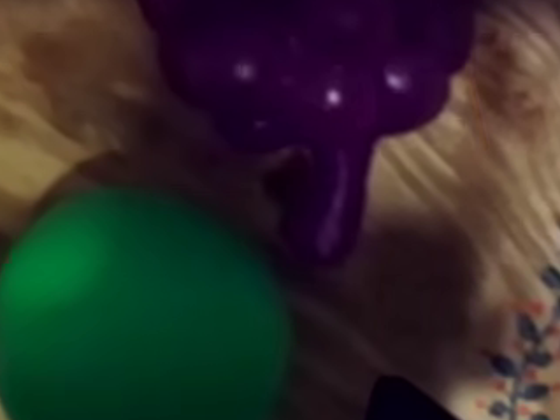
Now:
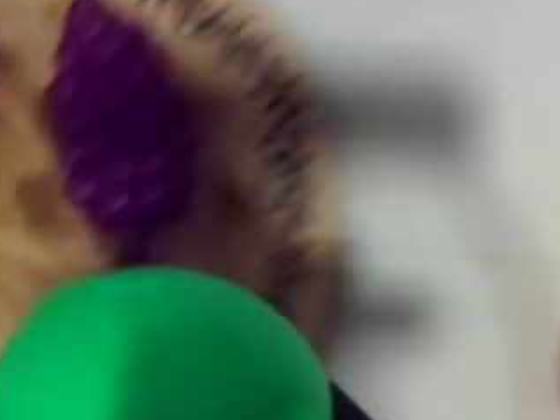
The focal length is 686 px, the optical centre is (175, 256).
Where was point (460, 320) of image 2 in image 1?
out of view
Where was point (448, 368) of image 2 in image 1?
out of view
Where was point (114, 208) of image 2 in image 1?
[320, 107]
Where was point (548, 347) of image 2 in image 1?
out of view
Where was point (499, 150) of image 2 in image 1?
out of view
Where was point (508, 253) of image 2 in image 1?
out of view
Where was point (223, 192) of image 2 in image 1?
[484, 55]
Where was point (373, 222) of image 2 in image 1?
out of view
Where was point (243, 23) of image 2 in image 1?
out of view
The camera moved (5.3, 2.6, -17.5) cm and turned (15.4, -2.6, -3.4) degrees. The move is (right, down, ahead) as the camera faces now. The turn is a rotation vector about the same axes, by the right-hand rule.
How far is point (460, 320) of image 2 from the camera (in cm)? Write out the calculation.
Match in image 1: out of view, so can't triangulate
Depth by eye ≈ 29.5 cm
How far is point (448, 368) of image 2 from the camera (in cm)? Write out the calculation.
Match in image 1: out of view, so can't triangulate
Depth by eye ≈ 29.7 cm
